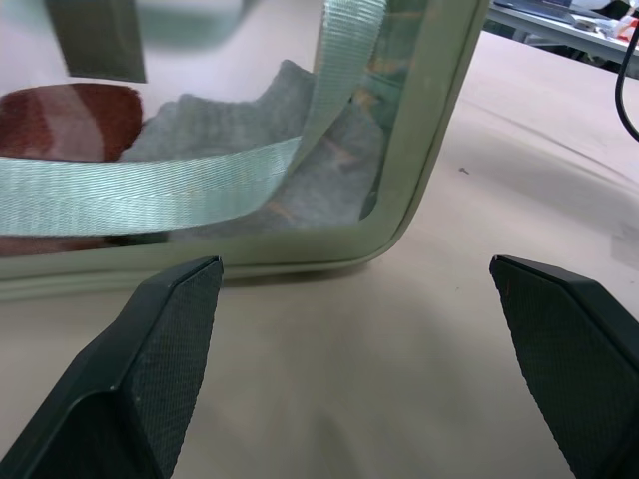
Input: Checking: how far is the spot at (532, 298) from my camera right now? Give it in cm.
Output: 8.6 cm
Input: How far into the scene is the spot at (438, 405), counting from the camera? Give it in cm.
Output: 13.7 cm
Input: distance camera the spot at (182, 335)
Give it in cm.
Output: 7.5 cm
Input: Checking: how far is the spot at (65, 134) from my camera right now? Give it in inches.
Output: 5.5 in
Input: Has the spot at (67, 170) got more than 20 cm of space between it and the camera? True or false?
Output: false
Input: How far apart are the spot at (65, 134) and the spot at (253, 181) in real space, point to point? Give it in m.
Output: 0.070 m
